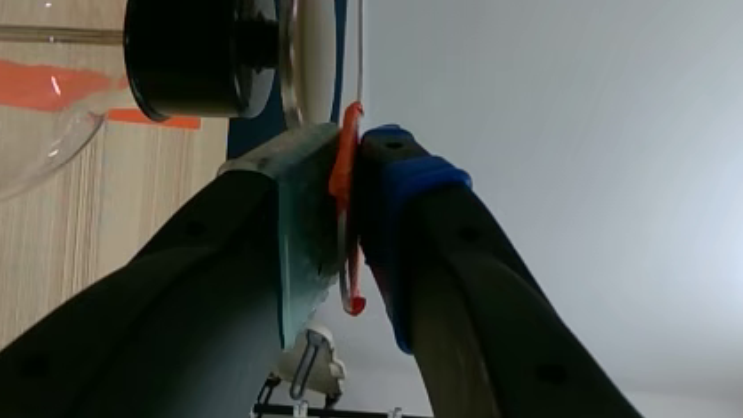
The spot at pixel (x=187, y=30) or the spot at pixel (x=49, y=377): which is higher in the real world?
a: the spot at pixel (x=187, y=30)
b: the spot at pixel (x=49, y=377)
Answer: b
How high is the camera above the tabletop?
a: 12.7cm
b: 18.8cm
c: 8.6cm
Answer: b
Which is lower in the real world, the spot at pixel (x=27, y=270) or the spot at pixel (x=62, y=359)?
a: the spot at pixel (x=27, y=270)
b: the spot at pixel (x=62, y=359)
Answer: a
